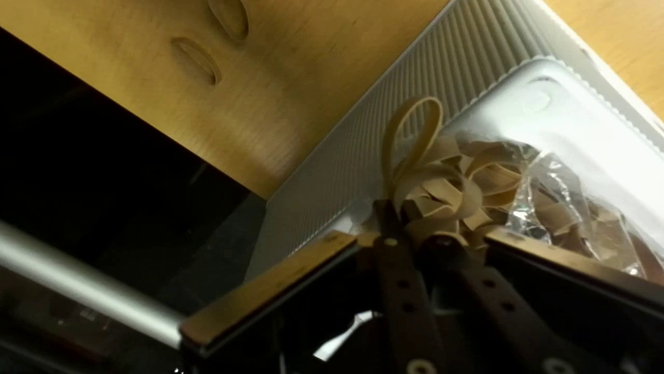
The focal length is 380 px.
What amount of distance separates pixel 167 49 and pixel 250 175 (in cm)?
17.1

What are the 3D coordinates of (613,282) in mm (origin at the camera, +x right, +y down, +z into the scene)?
(72, 24, 98)

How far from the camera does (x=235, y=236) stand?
1.784 meters

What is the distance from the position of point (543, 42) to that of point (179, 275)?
1.913m

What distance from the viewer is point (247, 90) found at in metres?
0.410

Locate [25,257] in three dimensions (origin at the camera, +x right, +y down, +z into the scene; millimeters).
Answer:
(-313, 73, 391)

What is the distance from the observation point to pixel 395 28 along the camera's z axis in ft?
1.124

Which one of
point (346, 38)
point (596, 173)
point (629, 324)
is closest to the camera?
point (629, 324)

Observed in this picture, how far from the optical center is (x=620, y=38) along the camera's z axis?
31.8cm

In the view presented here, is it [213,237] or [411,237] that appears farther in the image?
[213,237]

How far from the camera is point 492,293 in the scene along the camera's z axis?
0.298 ft

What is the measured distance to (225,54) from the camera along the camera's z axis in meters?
0.387

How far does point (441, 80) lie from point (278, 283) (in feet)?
0.681

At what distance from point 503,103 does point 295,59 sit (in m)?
0.230

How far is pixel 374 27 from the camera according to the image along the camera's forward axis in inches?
13.60

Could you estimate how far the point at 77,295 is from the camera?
0.412 meters

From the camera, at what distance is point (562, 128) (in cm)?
21.1

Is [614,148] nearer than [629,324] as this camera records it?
No

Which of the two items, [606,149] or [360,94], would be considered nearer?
[606,149]

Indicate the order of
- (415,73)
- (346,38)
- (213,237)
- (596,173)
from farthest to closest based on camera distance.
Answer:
(213,237)
(346,38)
(415,73)
(596,173)

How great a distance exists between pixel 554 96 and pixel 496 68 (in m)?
0.033

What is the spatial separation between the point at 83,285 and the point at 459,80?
0.425 metres

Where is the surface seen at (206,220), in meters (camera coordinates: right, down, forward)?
(-0.560, 0.149, 1.704)
